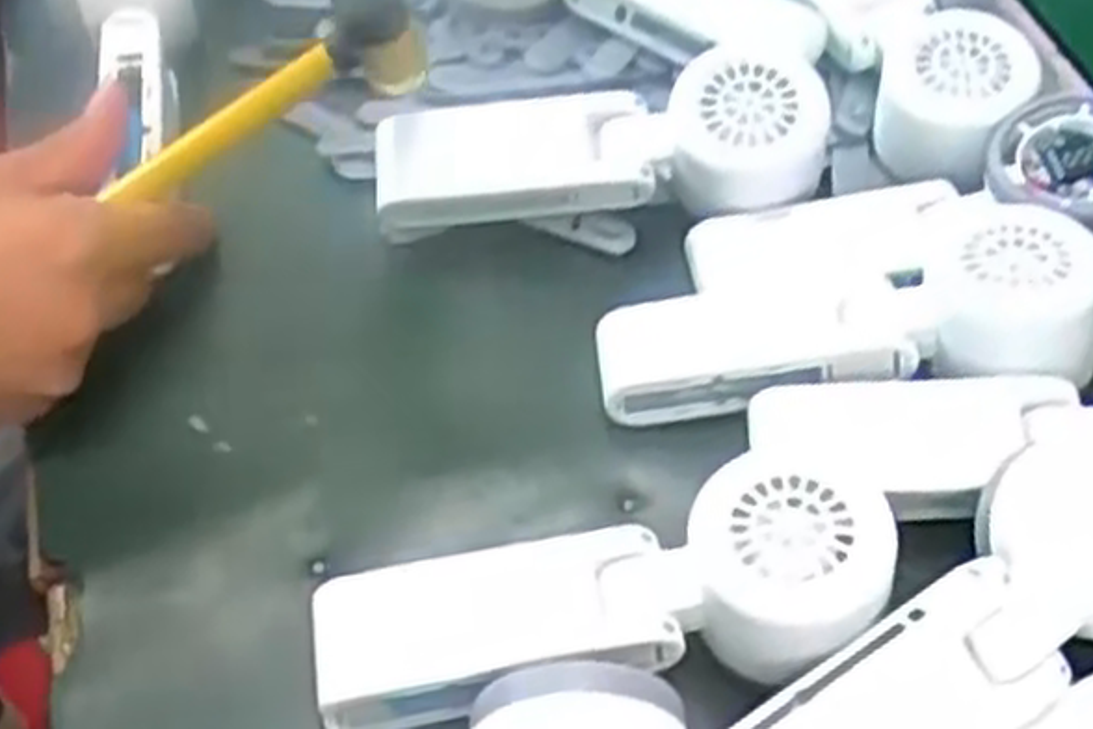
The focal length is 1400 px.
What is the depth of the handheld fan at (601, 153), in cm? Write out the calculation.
Endpoints: (375, 171), (830, 113)
Actual size ≈ 17.3 cm
Size in pixels = sqrt((830 - 375)^2 + (171 - 113)^2) = 459 px
Depth = focal length * actual size / size in pixels = 1400 * 17.3 / 459 = 52.8 cm
